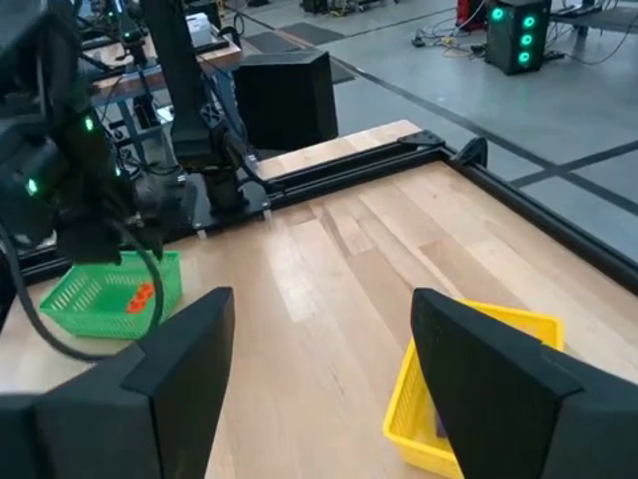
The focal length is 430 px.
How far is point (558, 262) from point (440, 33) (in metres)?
4.422

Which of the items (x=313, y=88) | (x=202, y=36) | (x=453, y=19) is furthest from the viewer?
(x=453, y=19)

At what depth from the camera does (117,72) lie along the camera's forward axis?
1.634m

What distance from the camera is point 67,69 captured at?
1.034 feet

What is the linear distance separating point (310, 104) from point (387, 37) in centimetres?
274.0

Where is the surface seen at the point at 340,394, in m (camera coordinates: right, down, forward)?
(0.020, 0.146, 0.408)

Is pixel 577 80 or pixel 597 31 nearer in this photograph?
pixel 577 80

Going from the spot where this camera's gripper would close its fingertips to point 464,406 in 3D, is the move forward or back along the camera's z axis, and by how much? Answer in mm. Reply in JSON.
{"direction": "back", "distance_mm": 26}

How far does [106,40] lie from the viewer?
1.911 m

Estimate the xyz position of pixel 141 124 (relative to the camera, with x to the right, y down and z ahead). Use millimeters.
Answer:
(-1179, -763, 2734)

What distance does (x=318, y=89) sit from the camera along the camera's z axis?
2427mm

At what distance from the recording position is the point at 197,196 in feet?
2.269

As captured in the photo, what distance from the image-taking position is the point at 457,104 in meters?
2.958

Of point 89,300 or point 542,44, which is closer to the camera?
point 89,300

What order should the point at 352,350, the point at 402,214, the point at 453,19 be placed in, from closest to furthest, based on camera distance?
the point at 352,350, the point at 402,214, the point at 453,19

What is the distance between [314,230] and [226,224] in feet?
0.448

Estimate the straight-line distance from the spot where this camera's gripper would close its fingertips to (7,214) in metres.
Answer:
0.315

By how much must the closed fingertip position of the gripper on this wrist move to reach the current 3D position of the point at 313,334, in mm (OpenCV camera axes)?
(-9, 86, 361)

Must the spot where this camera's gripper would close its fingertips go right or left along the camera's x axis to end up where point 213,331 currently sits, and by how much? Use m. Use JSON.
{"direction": "left", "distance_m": 0.023}

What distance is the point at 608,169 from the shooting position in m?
2.074

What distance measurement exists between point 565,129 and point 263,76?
5.589 feet

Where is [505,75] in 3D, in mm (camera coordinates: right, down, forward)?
(1375, -1218, 3271)

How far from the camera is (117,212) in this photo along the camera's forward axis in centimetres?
37.7

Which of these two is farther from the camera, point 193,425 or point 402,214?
point 402,214

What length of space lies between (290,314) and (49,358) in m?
0.296

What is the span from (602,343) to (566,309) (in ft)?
0.155

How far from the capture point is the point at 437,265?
53.3 centimetres
